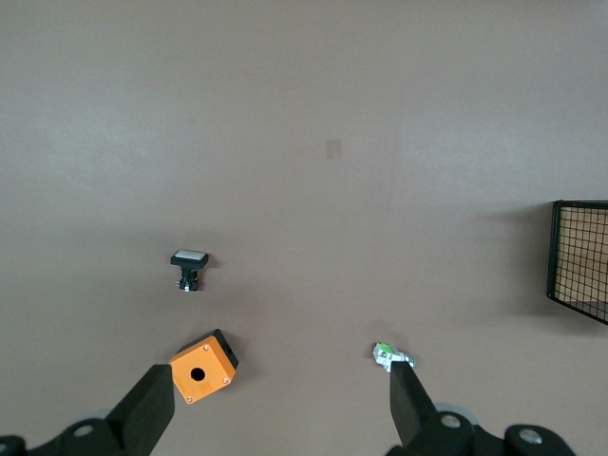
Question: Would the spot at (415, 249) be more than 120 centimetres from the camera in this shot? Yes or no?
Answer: no

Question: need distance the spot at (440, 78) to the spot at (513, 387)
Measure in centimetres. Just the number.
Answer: 51.3

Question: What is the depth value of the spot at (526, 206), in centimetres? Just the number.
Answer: 57.2

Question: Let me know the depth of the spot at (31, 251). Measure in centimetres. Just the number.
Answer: 59.1

